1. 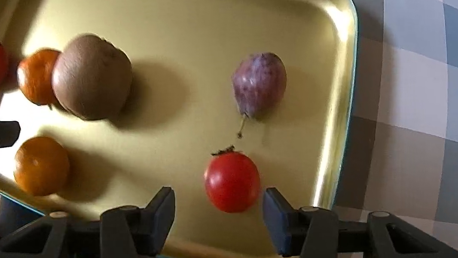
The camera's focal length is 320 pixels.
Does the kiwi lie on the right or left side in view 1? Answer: Left.
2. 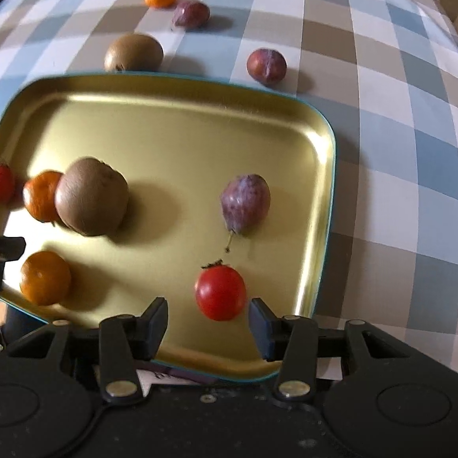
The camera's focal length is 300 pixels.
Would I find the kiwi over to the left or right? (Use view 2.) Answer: Left.
